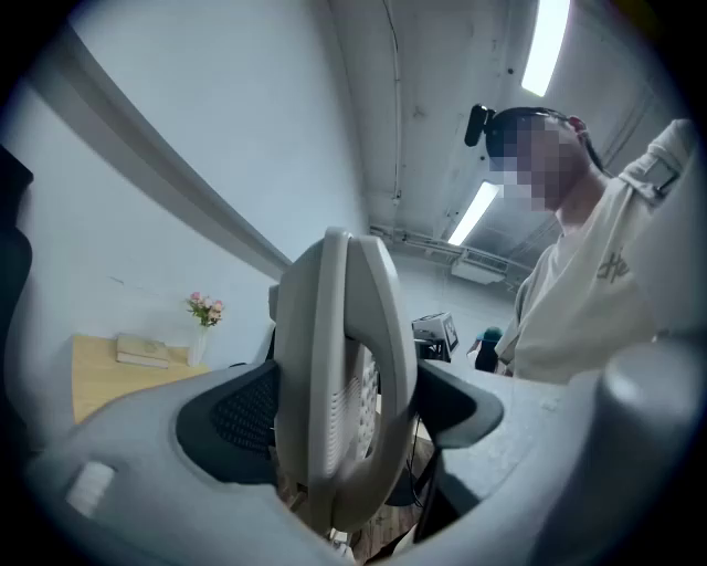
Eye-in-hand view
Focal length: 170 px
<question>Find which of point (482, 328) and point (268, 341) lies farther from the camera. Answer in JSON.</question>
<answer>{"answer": "point (482, 328)"}</answer>
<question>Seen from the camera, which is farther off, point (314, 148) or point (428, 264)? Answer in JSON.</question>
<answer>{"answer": "point (428, 264)"}</answer>
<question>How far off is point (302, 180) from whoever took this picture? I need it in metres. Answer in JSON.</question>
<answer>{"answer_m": 1.03}</answer>
